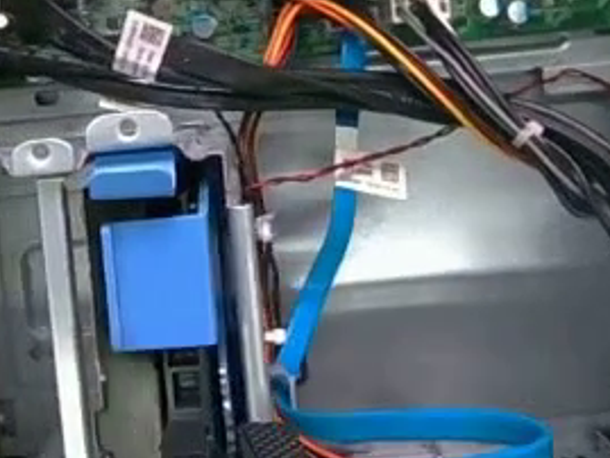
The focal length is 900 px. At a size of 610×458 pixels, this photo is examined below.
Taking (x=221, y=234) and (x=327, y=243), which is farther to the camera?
(x=327, y=243)

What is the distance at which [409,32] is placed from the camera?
11.38 inches

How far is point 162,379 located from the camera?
0.619 ft

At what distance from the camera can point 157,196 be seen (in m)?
0.180

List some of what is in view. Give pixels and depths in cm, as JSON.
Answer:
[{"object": "disk", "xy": [155, 277], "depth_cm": 17.9}]

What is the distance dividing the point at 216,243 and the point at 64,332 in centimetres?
3.6

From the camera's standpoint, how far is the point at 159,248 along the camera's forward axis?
0.179 meters

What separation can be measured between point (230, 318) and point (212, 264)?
0.050 ft

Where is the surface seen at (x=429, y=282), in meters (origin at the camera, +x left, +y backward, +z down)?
(-0.045, -0.348, 0.019)

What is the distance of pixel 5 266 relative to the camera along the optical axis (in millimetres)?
330

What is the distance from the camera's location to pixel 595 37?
0.328m

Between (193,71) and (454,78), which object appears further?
(454,78)

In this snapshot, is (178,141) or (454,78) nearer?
(178,141)

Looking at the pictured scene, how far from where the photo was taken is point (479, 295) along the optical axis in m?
0.350

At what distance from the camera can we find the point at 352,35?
28.0 cm

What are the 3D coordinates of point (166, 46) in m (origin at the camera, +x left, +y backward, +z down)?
(0.037, -0.240, -0.049)

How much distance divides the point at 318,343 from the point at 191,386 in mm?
163

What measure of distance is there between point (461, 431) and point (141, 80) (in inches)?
4.92
